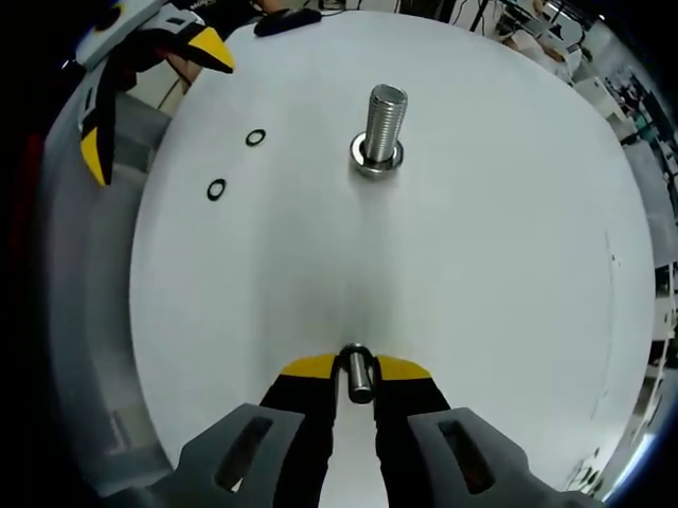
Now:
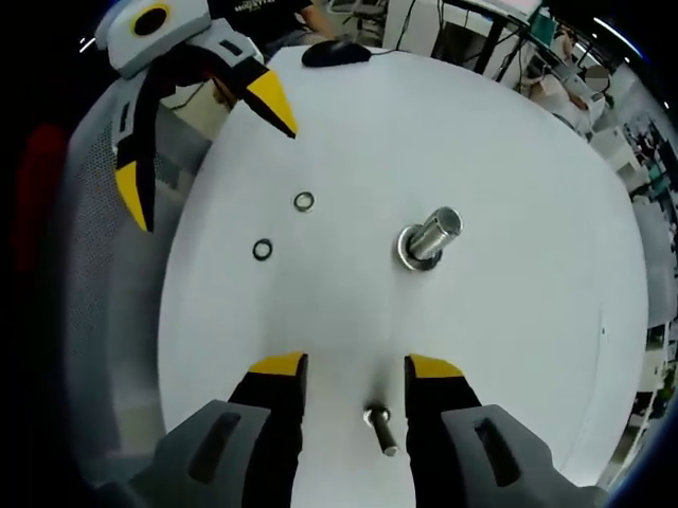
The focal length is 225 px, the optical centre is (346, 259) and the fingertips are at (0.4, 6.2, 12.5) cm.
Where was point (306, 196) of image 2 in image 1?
[258, 132]
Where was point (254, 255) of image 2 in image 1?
[208, 196]
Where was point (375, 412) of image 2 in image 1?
[349, 354]
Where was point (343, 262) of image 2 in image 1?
[296, 182]
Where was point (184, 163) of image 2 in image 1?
[148, 142]
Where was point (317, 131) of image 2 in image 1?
[267, 81]
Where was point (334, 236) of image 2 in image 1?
[286, 160]
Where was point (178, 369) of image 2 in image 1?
[151, 341]
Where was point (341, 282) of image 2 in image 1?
[295, 201]
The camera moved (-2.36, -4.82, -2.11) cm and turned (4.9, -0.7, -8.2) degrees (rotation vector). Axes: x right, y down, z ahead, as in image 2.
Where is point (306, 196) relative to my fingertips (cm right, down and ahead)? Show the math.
In image 1: (258, 132)
Lens distortion: too large to triangulate
Depth by eye ~ 19.1 cm
Right of the camera ~ -3.5 cm
Down from the camera ~ -5.6 cm
From the fingertips = (right, down, depth) - fingertips = (-3.5, -5.6, 19.1) - (0.4, 6.2, 12.5) = (-3.9, -11.8, 6.6) cm
Between the fingers? no
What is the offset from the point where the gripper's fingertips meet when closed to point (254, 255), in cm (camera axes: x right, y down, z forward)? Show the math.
In image 1: (208, 196)
Lens distortion: too large to triangulate
Depth by eye ~ 17.7 cm
Right of the camera ~ -7.7 cm
Down from the camera ~ -0.3 cm
From the fingertips = (right, down, depth) - fingertips = (-7.7, -0.3, 17.7) - (0.4, 6.2, 12.5) = (-8.1, -6.5, 5.2) cm
Between the fingers? no
